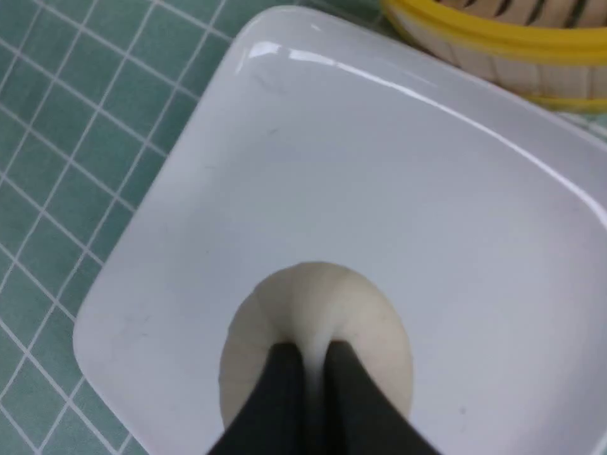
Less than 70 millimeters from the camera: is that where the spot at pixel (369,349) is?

No

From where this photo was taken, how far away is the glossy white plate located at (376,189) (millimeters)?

About 291 millimeters

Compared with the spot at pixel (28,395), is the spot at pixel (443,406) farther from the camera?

No

